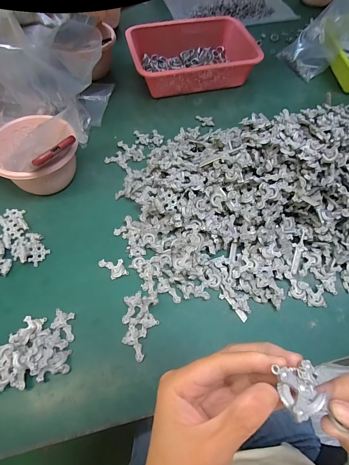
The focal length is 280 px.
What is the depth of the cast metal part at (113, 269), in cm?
44.8
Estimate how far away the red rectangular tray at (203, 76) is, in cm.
71.4
